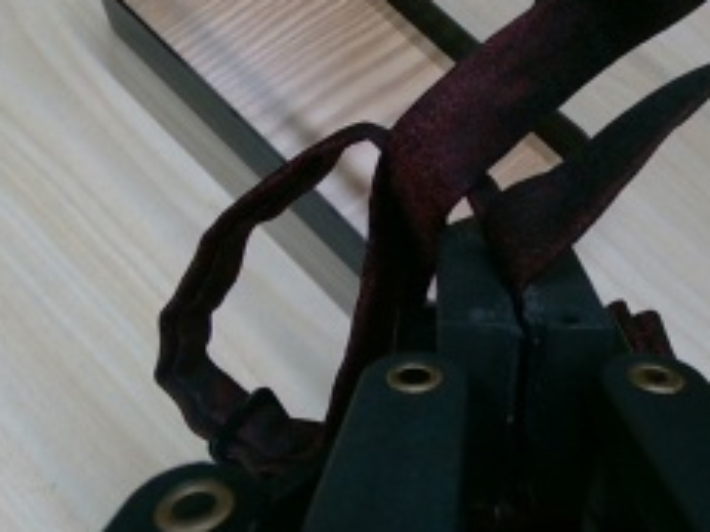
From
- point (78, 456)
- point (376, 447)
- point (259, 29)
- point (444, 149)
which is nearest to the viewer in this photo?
point (376, 447)

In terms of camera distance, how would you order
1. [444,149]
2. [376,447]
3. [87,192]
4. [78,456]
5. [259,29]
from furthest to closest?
[259,29], [87,192], [78,456], [444,149], [376,447]

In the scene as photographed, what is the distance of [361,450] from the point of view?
6.3 centimetres

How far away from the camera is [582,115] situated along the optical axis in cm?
29.0

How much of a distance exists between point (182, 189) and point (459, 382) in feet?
0.682

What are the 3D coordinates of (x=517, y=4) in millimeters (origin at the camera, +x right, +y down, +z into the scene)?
(79, -127, 312)

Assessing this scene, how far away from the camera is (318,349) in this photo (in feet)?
0.793

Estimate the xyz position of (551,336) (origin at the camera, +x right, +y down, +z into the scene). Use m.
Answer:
(0.023, 0.008, 0.076)

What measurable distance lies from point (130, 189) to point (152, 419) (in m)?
0.086

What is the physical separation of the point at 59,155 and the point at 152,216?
1.69 inches

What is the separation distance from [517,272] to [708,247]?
224mm

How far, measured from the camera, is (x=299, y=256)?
0.833 ft

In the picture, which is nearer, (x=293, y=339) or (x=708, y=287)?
(x=293, y=339)

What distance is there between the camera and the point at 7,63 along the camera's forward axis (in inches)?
10.80

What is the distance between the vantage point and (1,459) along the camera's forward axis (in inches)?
8.72

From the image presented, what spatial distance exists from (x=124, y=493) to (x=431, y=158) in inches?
6.55

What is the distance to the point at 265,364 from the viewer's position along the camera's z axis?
23.8 cm

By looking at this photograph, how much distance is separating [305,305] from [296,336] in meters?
0.012

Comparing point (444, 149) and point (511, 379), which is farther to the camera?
point (444, 149)

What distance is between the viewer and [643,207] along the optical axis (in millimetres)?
275

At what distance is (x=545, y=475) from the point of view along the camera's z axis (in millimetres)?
80

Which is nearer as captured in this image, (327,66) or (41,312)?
(41,312)

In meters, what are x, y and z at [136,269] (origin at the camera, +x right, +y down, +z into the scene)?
(-0.076, 0.001, 0.248)
